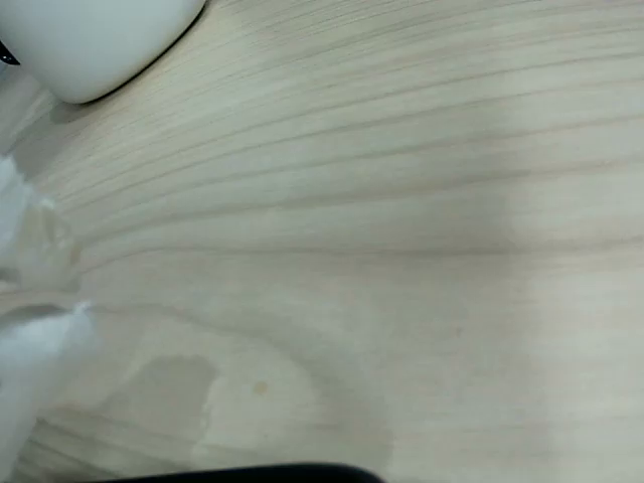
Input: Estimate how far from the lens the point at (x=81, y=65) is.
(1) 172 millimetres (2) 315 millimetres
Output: (1)
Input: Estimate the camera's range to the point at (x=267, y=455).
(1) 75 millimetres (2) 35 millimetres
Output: (1)
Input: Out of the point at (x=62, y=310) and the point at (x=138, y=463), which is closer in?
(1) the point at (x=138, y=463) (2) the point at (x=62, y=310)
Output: (1)
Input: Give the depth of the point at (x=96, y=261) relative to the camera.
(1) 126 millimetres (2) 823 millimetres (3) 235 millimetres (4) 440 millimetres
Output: (1)
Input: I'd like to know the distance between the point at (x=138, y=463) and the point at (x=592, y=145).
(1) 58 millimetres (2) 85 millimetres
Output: (2)
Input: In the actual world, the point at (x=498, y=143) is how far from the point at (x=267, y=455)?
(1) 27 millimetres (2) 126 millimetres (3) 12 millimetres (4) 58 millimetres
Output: (4)
